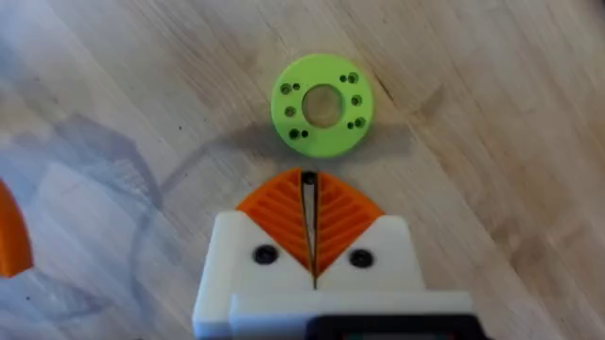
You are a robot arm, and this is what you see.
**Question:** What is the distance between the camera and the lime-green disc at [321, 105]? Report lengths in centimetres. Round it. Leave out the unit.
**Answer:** 31

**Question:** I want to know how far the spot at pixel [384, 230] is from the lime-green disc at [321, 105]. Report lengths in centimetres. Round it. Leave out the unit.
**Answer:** 17

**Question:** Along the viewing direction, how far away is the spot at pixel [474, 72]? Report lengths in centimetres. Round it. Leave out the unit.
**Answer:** 32

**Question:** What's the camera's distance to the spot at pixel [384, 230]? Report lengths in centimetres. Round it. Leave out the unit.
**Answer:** 15

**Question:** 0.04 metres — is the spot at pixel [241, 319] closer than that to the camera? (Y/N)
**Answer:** N.

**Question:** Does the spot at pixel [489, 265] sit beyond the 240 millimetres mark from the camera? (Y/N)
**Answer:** Y.

